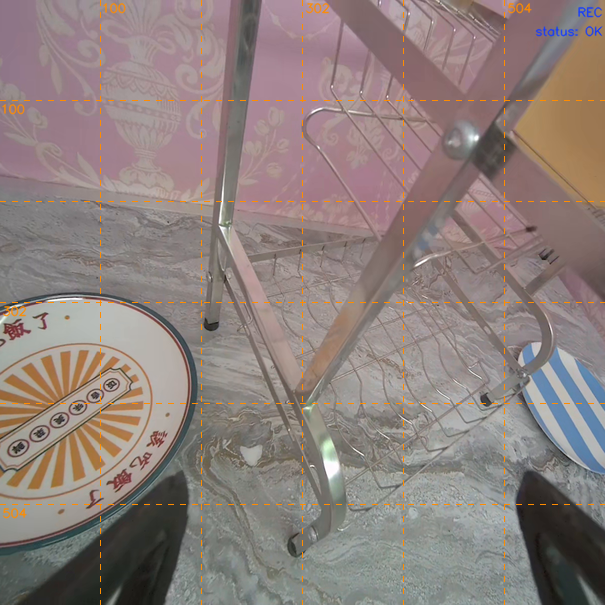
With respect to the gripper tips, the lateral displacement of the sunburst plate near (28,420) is 26.3cm to the left.
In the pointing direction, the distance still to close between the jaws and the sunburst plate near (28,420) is 14.1cm.
